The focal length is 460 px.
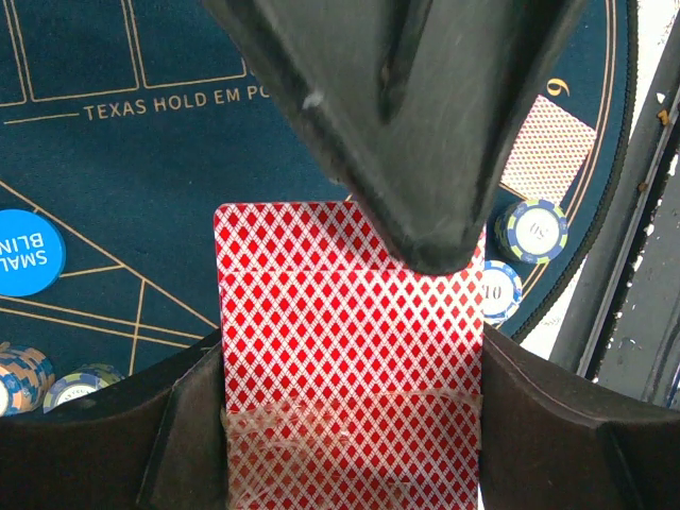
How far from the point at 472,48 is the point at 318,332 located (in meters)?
0.067

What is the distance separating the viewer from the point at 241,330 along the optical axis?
10.6cm

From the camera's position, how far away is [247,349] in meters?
0.106

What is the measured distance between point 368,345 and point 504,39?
70 mm

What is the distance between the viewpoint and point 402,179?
0.076 metres

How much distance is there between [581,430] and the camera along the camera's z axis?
0.062 meters

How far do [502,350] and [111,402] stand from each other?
81 millimetres

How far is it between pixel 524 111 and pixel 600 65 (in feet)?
0.937

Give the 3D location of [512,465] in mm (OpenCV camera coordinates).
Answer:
(36, 44, 91)

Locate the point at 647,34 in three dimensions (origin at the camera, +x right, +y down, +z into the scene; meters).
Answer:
(0.213, -0.153, 0.302)

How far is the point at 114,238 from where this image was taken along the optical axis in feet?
0.917

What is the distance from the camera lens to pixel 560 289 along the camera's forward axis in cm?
30.1

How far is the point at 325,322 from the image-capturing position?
0.107m

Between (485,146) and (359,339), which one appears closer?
(485,146)

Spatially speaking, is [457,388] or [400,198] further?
[457,388]

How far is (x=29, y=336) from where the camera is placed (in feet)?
0.913

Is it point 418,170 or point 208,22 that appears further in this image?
point 208,22

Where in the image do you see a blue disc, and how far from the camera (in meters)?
(16, 252), 0.271 meters
